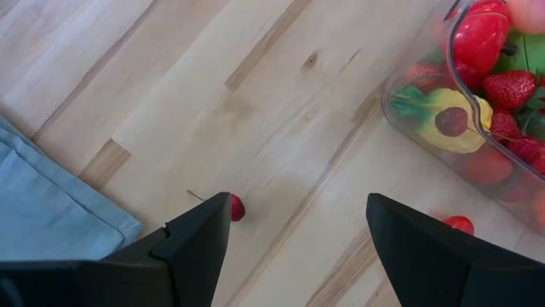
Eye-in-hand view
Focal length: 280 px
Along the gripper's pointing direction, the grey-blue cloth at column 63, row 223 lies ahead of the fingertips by 8.6 centimetres.
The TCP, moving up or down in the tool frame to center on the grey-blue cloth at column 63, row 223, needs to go 6.7 centimetres down.
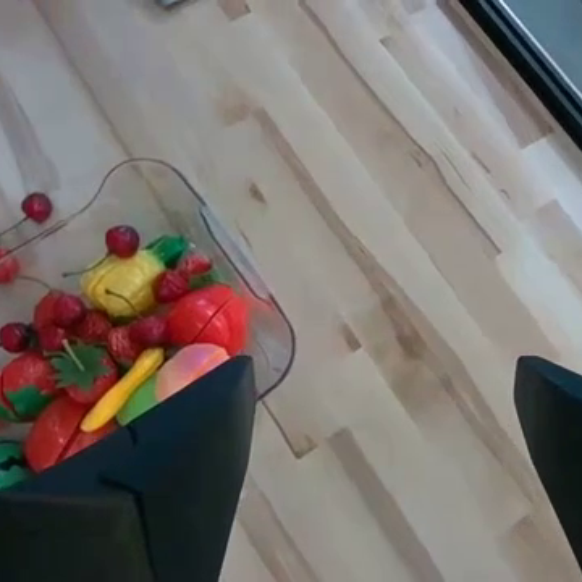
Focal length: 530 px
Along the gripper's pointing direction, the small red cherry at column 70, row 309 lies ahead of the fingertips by 23.5 centimetres.
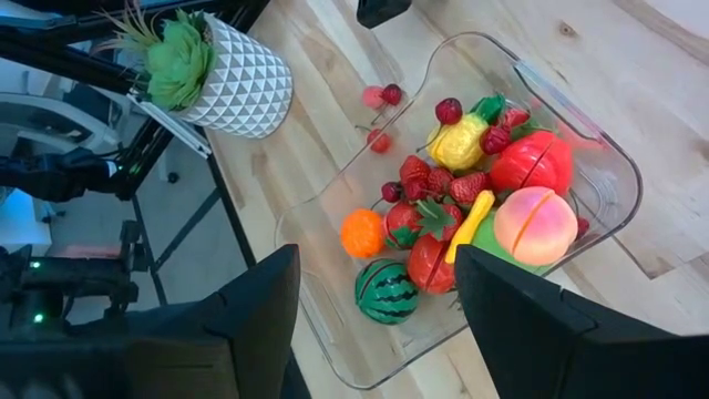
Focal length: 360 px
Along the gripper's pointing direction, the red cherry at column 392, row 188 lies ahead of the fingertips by 25.2 centimetres.
